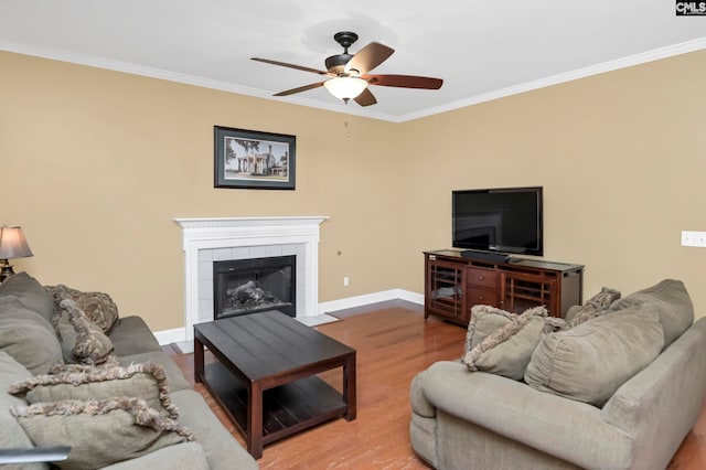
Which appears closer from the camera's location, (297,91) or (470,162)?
(297,91)

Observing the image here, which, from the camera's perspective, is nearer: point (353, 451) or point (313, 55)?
point (353, 451)

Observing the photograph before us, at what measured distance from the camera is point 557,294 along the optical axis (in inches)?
146

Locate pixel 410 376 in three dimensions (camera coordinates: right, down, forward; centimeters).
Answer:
(48, 118, 334)

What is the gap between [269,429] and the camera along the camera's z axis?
2471 millimetres

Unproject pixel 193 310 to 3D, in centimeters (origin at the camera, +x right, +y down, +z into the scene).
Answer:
(-169, 80, 425)

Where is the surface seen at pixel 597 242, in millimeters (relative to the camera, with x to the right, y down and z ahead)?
(2380, 70, 3912)

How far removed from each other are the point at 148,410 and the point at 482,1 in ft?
9.51

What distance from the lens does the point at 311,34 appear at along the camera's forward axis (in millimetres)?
3104

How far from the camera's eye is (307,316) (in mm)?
5051

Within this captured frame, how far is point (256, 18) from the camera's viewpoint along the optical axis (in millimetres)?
2844

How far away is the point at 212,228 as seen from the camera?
4312 millimetres

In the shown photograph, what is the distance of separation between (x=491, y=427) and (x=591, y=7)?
2.73 metres

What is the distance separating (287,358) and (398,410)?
0.89m

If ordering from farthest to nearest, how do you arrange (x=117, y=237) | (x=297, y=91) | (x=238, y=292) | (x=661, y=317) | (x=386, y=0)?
1. (x=238, y=292)
2. (x=117, y=237)
3. (x=297, y=91)
4. (x=386, y=0)
5. (x=661, y=317)

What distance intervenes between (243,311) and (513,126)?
3.74 metres

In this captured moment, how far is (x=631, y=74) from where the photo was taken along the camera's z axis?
11.9 feet

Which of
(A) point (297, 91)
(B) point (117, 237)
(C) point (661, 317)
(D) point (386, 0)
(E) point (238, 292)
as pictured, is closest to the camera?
(C) point (661, 317)

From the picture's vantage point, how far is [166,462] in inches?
47.7

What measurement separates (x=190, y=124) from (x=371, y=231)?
271 cm

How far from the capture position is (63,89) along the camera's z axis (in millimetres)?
3512

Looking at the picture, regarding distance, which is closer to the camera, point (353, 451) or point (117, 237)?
point (353, 451)

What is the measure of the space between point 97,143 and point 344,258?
3.06 m
